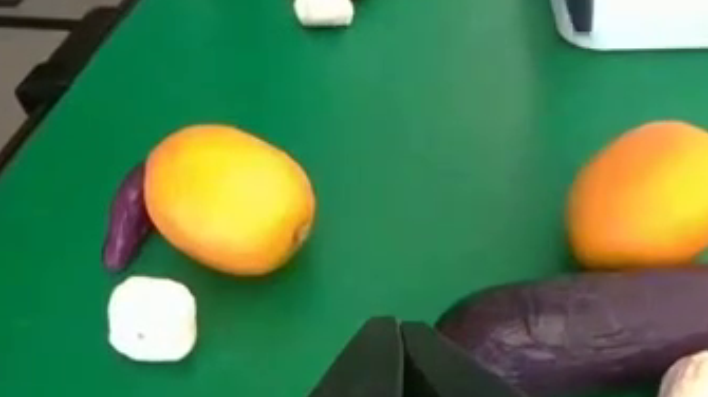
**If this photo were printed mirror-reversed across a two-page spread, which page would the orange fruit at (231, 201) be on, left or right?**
Right.

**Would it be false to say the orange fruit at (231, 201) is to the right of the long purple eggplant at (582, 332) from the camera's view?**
Yes.

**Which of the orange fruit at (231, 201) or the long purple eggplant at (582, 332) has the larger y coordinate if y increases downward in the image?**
The long purple eggplant.

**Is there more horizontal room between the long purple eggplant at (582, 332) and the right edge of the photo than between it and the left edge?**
No.

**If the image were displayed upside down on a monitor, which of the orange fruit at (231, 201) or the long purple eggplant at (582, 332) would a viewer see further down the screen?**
The orange fruit.

